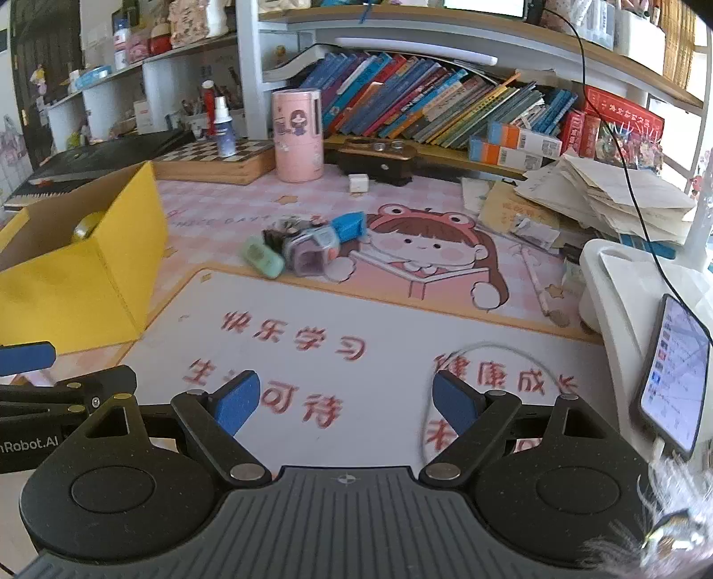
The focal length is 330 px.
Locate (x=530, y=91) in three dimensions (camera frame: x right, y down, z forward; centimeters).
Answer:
(36.0, -39.5, 48.1)

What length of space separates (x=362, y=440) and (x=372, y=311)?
0.132 meters

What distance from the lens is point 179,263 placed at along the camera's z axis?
0.381m

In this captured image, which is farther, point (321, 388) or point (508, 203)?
point (508, 203)

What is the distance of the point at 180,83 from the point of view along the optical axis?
79.7cm

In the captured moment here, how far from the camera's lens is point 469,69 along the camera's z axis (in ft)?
1.620

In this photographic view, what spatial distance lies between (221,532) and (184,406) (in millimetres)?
48

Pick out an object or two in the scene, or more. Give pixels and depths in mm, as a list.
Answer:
- spray bottle [224,129]: 522 mm
- purple-grey gadget [312,256]: 345 mm
- chessboard box [214,163]: 550 mm

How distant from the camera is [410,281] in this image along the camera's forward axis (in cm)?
34.9

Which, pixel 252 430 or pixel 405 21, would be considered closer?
pixel 252 430

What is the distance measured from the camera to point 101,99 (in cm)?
82.9

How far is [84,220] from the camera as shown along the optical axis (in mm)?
318

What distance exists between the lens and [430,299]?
327mm

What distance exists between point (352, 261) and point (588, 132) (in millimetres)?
595

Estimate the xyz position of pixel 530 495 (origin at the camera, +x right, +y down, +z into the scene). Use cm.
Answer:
(3.3, 3.5, 4.5)

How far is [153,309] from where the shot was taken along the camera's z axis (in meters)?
0.317

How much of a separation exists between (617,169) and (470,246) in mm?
362

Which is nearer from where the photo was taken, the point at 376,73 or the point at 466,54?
the point at 466,54
